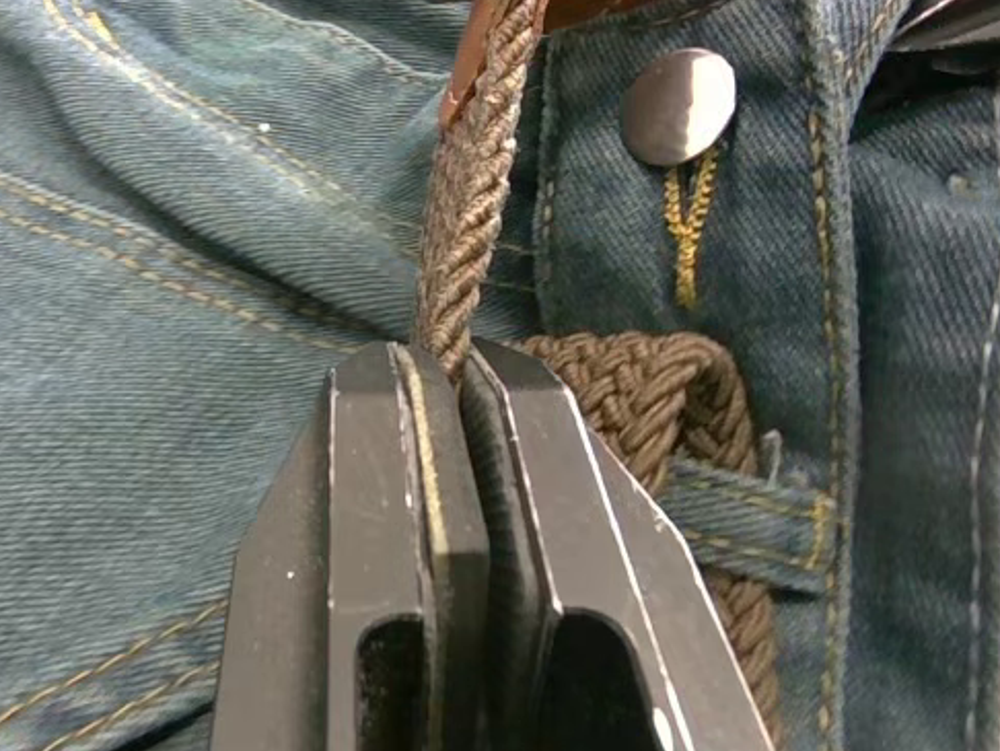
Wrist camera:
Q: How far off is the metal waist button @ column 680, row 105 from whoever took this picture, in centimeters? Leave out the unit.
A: 11.5
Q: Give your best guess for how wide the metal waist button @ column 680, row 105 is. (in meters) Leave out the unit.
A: 0.016
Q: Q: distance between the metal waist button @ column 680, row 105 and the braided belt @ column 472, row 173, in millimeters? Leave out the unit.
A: 42
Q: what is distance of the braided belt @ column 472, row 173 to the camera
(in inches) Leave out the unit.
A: 3.6
